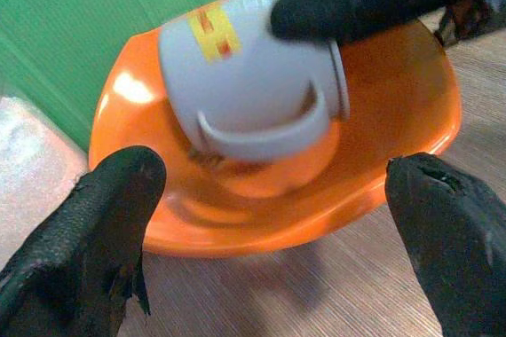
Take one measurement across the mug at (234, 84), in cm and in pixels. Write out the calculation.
Actual span ≈ 7.8 cm
Opposite edges: (172, 106), (337, 49)
Span in the image = √((337 - 172)² + (106 - 49)²) = 175 px
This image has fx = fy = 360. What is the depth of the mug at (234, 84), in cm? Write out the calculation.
Depth = focal length × actual span / span in the image = 360 × 7.8 / 175 = 16.0 cm
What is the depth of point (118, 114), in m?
0.231
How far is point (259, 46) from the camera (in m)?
0.155
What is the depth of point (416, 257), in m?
0.081
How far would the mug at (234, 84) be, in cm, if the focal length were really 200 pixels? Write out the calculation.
Depth = focal length × actual span / span in the image = 200 × 7.8 / 175 = 8.9 cm
